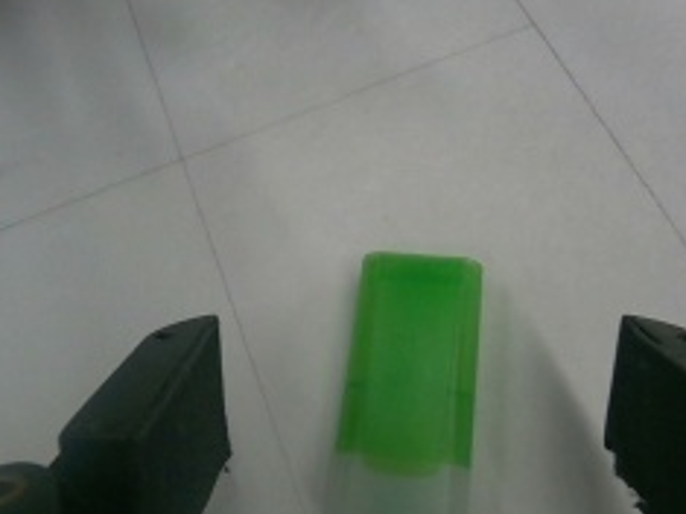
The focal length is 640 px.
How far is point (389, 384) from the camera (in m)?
0.11
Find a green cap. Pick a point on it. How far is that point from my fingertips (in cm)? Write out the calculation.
Where the fingertips would meet: pixel (410, 372), depth ≈ 11.2 cm
Green cap: pixel (407, 410), depth ≈ 10.9 cm
Forward = object depth − fingertip depth = 10.9 − 11.2 = -0.3 cm
Right of the fingertips ≈ -0.1 cm
Down from the fingertips ≈ 0.6 cm
Straight-line distance = √(forward² + right² + down²) = √((-0.3)² + (-0.1)² + 0.6²) = 0.7 cm
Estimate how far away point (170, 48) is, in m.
0.16
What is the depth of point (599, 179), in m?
0.14
